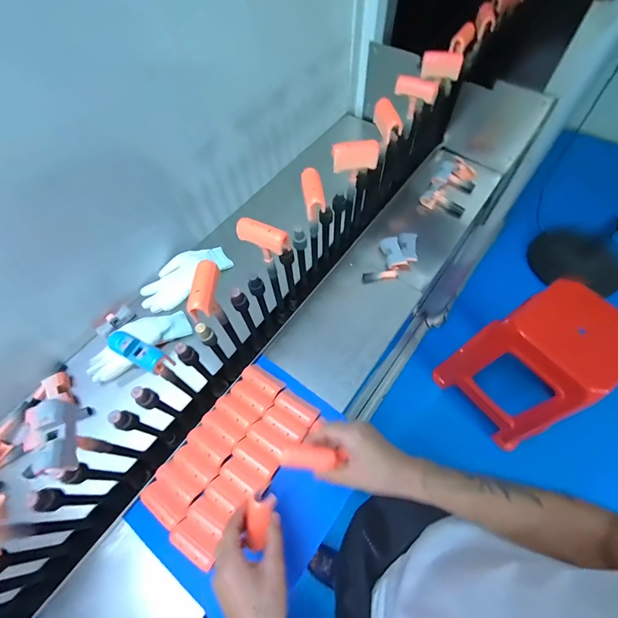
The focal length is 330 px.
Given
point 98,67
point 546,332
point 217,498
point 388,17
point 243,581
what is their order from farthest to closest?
point 546,332 > point 388,17 > point 98,67 > point 217,498 > point 243,581

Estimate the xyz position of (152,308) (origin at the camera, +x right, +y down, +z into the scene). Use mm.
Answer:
(-332, -2, 696)

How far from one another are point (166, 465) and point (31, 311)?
374 mm

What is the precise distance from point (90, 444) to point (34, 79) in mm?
568

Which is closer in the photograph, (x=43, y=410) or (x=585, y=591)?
(x=585, y=591)

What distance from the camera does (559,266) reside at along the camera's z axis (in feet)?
5.501

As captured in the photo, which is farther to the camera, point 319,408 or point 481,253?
point 481,253

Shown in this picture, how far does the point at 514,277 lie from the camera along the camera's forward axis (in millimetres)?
1638

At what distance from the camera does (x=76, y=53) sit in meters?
0.535

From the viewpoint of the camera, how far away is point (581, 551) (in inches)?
13.36

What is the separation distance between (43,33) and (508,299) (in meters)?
1.803

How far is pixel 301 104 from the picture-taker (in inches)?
33.45

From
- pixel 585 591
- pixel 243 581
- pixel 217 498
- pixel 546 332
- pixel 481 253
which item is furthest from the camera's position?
pixel 481 253

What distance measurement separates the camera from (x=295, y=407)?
1.853 feet

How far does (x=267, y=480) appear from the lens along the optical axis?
0.512 meters

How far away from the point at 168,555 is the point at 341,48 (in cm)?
118.5

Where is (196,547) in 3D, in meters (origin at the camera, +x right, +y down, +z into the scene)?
(-0.162, 0.343, 0.470)

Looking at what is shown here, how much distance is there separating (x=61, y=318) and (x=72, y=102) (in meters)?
0.382

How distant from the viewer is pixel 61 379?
0.619m

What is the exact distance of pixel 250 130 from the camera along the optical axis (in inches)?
29.84

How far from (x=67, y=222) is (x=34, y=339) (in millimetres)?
227

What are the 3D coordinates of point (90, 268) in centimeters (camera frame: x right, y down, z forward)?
(-43.0, -8.0, 64.3)

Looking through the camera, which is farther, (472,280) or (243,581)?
(472,280)
